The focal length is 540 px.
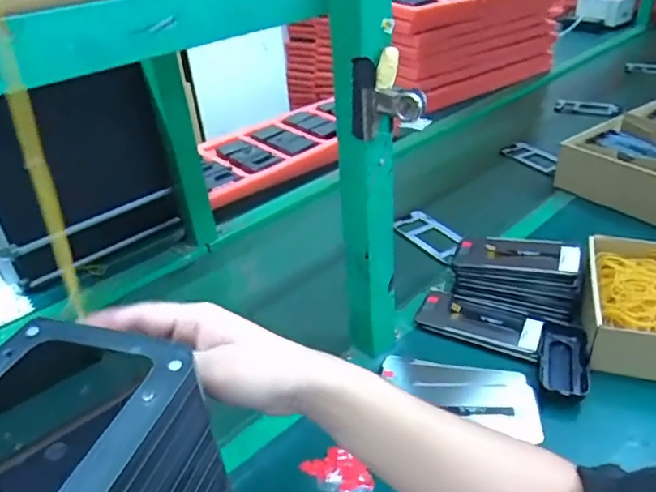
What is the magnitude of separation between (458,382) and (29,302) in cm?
64.1

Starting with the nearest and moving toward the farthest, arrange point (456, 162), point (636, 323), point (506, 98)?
point (636, 323), point (456, 162), point (506, 98)

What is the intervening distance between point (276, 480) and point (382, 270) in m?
0.25

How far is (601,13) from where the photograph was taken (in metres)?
2.25

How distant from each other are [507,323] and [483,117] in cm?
91.4

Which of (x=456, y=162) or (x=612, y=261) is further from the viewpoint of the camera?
(x=456, y=162)

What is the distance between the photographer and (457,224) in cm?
113.2

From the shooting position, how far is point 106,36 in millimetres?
345

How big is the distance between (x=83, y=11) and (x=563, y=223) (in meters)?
0.84

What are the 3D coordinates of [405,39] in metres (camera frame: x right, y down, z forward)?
(0.190, -0.509, 1.318)

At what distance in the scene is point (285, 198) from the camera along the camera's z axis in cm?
101.6

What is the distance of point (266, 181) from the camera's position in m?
1.02

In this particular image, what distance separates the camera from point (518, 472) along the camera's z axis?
1.228ft

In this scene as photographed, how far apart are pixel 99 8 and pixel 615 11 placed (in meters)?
2.54

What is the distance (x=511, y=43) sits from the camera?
157.4 cm

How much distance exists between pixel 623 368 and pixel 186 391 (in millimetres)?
549

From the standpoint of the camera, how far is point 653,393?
604 millimetres

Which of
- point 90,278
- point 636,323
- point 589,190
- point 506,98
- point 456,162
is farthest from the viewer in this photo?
point 506,98

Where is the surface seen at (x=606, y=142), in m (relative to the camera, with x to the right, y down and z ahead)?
(0.521, -0.194, 0.994)

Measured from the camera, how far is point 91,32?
0.34 metres

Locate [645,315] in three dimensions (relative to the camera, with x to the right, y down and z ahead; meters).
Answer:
(0.364, 0.080, 0.607)

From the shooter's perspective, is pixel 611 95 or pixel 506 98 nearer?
pixel 506 98
